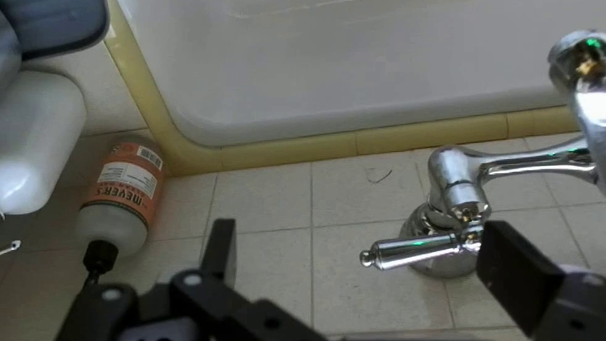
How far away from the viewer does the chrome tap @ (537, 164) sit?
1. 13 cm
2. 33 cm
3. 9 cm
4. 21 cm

2

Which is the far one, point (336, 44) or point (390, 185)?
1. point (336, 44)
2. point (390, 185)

1

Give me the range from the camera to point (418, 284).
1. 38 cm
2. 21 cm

1

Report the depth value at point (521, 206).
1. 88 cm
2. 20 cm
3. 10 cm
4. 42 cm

4

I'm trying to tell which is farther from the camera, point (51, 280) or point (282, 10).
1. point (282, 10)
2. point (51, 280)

1

